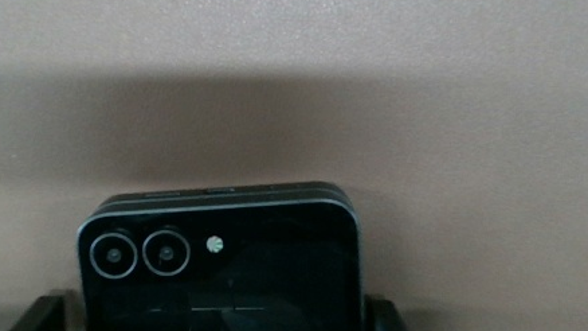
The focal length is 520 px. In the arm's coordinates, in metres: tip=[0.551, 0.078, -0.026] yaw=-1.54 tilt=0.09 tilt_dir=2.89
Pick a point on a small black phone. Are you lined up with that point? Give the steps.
Small black phone: pixel (223, 291)
Where the gripper would land: (217, 312)
Offset right in the picture: about 0.005 m
Offset up in the picture: about 0.024 m
Picture right, in the arm's axes = (cos(yaw), sin(yaw)) = (cos(-1.54), sin(-1.54)) = (0.031, -1.000)
Picture up, in the arm's axes = (-sin(yaw), cos(yaw)) = (1.000, 0.031)
Move = offset right * picture right + offset up * picture up = 0.005 * (0.031, -1.000) + 0.024 * (1.000, 0.031) = (0.024, -0.004) m
Target = tip + move = (0.551, 0.078) + (0.024, -0.004) = (0.575, 0.074) m
Distance to move = sqrt(0.024^2 + (-0.004)^2) = 0.024 m
Lined up (within 0.02 m)? 0.024 >= 0.02, so no
